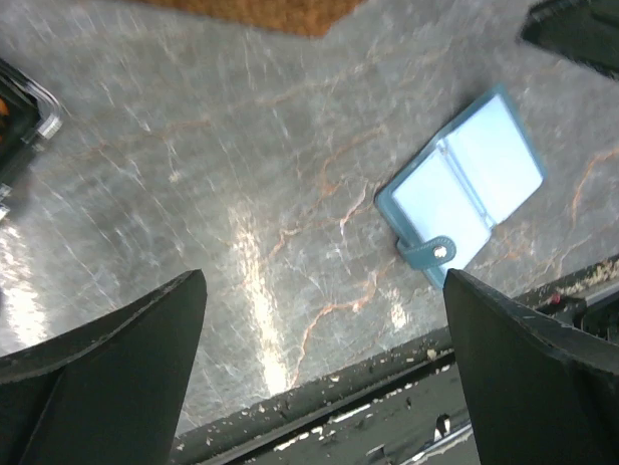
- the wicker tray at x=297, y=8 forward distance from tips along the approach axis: 181 millimetres
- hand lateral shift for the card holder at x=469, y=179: right by 121 millimetres
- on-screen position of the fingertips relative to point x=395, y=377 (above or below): above
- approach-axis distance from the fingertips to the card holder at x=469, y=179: 184 millimetres
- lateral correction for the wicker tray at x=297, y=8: left
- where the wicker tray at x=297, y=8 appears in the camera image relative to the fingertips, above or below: above
